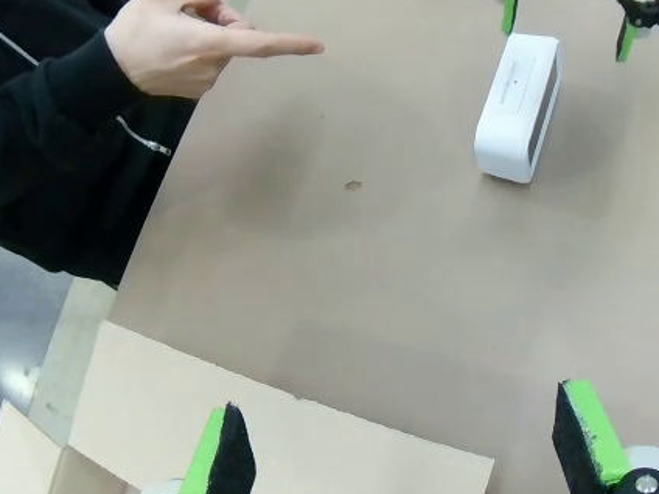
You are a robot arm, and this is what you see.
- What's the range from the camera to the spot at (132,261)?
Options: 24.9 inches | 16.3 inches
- 24.9 inches
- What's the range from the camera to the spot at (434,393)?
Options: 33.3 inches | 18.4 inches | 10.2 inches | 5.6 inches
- 18.4 inches
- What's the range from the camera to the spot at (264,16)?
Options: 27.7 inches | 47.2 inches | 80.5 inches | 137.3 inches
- 27.7 inches
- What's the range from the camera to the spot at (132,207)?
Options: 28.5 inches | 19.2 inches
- 28.5 inches
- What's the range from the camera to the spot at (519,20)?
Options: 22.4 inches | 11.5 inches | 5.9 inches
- 22.4 inches
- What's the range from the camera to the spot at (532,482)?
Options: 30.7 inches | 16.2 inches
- 16.2 inches
